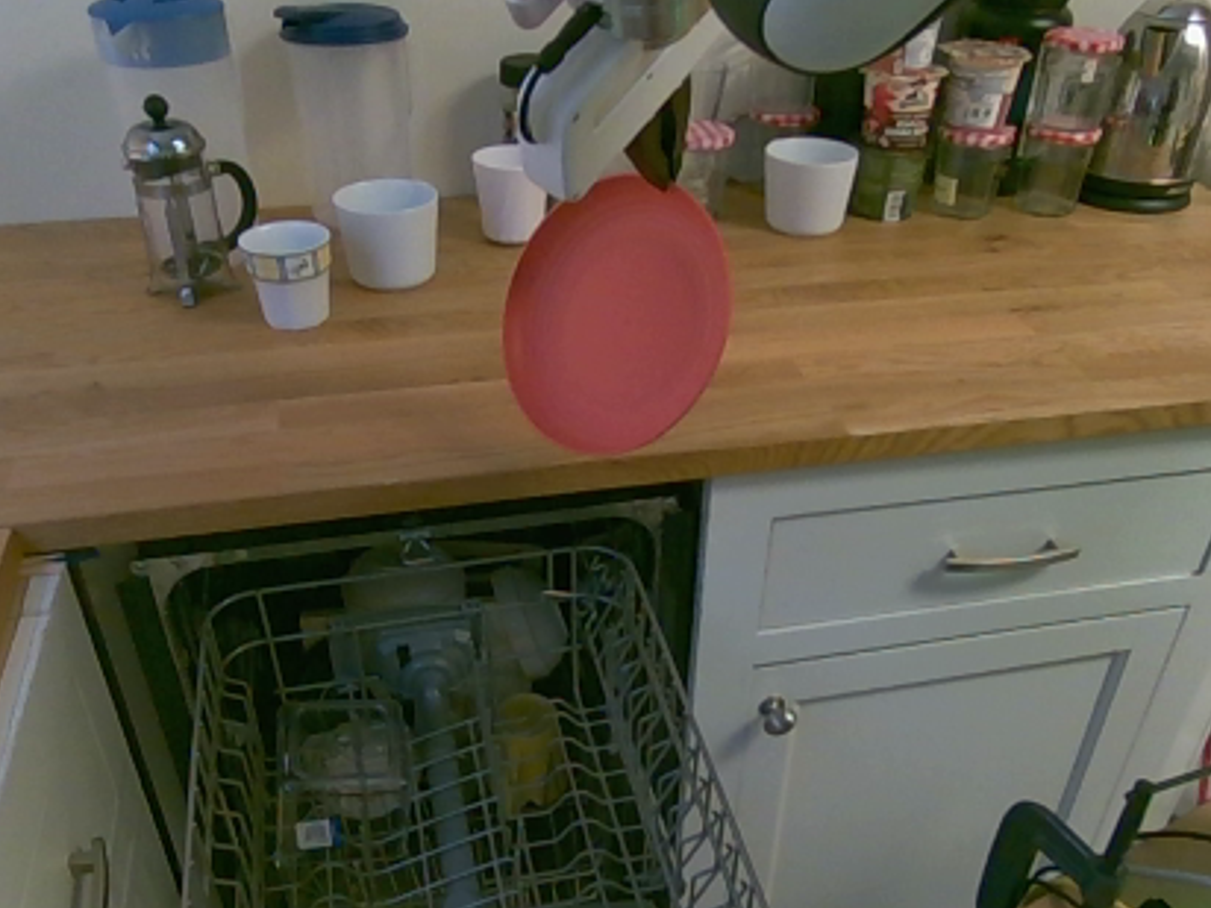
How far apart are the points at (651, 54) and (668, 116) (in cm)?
7.1
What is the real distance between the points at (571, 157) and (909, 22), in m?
0.211
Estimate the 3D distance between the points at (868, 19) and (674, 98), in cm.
24.6
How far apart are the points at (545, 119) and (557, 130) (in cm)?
0.9
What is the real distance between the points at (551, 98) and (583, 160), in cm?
4.9
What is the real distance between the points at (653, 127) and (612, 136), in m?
0.058
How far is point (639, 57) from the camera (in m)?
0.630
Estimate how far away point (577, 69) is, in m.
0.603
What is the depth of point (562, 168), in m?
0.637
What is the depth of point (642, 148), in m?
0.721
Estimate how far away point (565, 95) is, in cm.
60.1
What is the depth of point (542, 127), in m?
0.617
